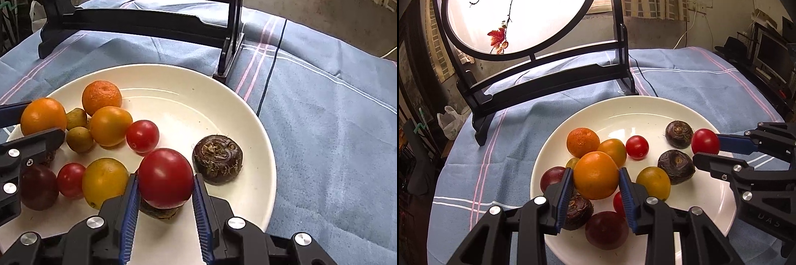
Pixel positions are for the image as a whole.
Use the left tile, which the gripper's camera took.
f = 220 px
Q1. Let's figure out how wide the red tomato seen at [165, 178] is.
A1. 3 centimetres.

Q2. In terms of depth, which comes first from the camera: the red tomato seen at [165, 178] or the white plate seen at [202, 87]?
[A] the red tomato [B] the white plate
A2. [A]

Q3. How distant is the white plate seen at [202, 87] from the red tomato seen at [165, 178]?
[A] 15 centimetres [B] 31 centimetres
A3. [A]

